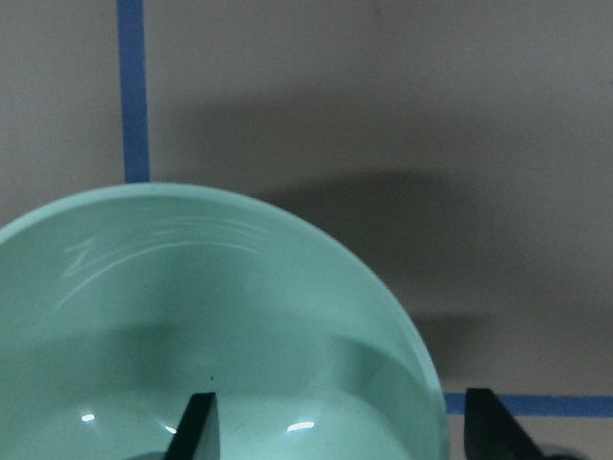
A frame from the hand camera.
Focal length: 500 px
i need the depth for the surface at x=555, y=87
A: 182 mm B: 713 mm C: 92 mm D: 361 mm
A: 182 mm
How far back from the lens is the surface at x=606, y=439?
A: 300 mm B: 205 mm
B: 205 mm
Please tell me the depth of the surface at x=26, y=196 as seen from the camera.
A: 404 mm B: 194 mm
B: 194 mm
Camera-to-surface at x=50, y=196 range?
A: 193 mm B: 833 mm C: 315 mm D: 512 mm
A: 193 mm
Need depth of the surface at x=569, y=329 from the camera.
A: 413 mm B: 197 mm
B: 197 mm
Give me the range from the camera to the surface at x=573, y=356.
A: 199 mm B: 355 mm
A: 199 mm
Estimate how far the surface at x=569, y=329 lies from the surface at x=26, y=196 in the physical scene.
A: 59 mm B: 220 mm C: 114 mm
B: 220 mm
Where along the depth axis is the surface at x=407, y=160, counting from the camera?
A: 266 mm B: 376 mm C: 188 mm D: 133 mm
C: 188 mm
